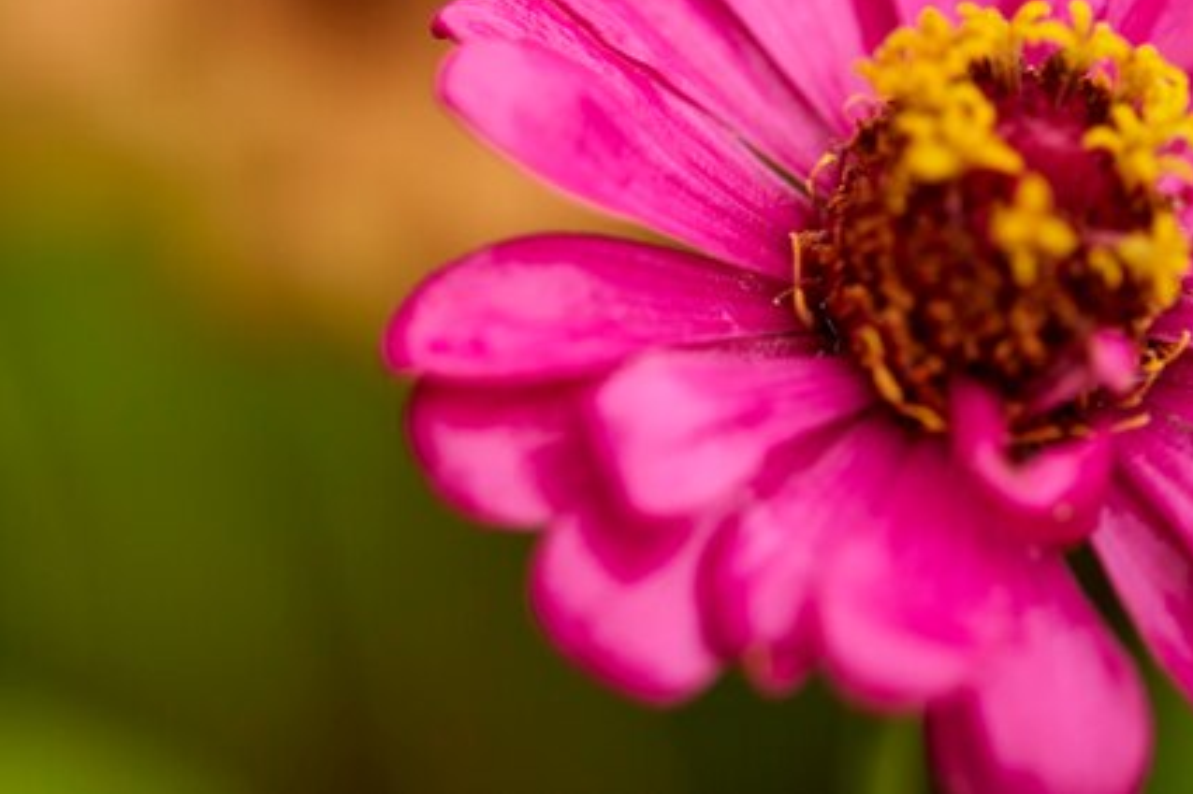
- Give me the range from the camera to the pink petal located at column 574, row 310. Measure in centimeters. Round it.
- 16 centimeters
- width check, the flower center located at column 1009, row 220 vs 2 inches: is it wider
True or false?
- False
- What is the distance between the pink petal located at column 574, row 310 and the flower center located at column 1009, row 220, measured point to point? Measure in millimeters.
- 22 millimeters
